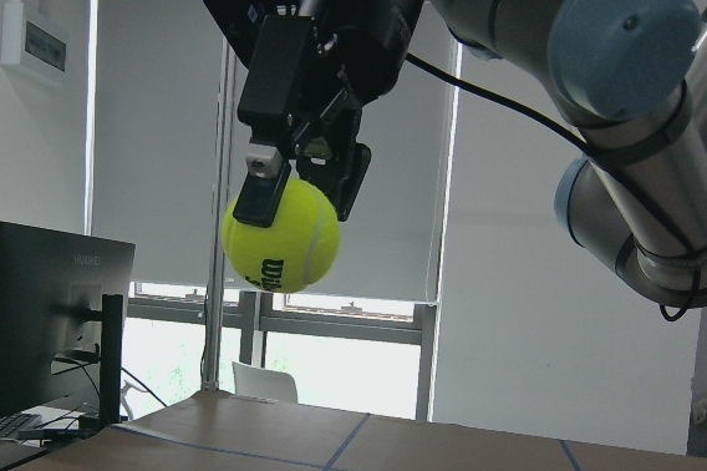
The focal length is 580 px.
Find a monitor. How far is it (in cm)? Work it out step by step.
Position in the image: (57, 285)
Endpoints: (46, 403), (68, 233)
Apparent span = sqrt((68 - 46)**2 + (403 - 233)**2) = 171 px
Physical span ~ 31.3 cm
Depth = focal length * physical span / apparent span = 580 * 31.3 / 171 = 106.2 cm
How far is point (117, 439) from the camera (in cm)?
96.3
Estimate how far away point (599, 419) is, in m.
2.299
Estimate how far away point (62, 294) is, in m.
1.071
